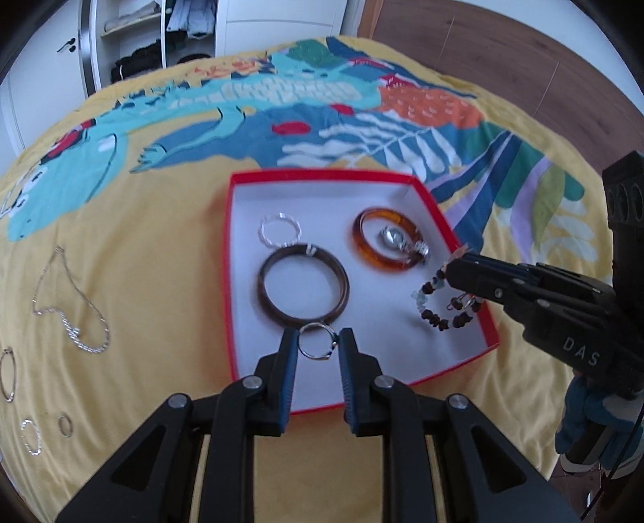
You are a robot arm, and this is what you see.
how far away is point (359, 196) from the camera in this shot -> The range from the camera to point (359, 196) is 262 millimetres.
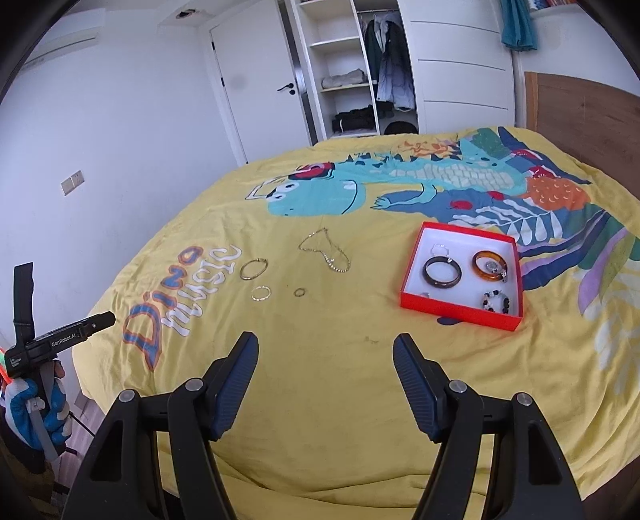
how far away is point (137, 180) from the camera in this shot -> The range from the camera to point (137, 180) is 1283 millimetres.
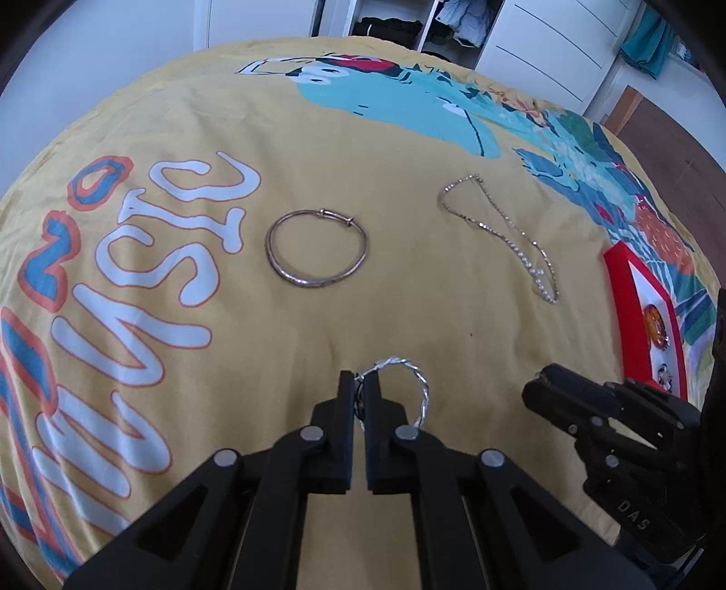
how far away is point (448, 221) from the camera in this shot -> The range from the camera to point (448, 221) is 216 millimetres.
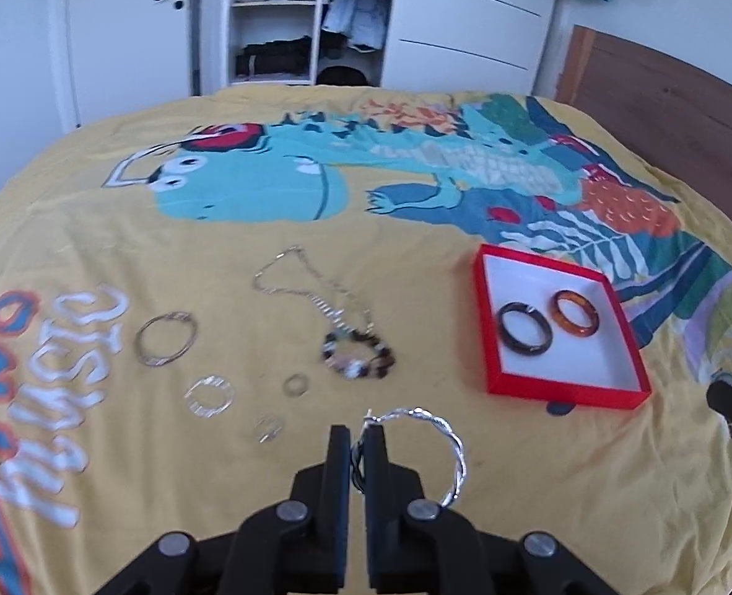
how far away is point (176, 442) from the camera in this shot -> The range from the camera to point (176, 442) is 273 millimetres.
